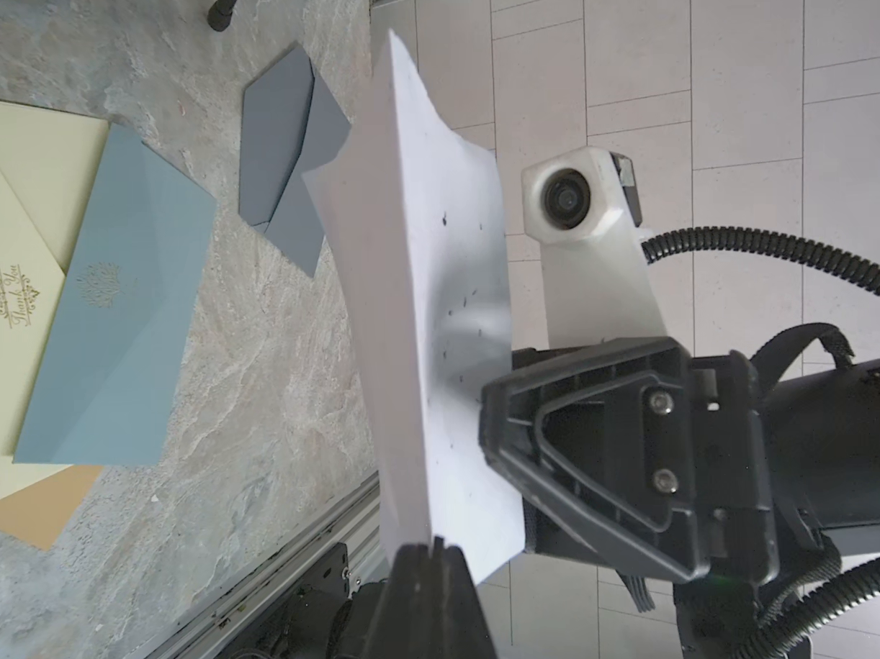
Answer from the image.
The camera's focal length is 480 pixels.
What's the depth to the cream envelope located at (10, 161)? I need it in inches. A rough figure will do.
12
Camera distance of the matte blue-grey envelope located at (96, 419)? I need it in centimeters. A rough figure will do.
34
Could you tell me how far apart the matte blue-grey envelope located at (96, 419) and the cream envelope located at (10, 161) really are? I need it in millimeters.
166
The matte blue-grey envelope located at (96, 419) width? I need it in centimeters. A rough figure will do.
10
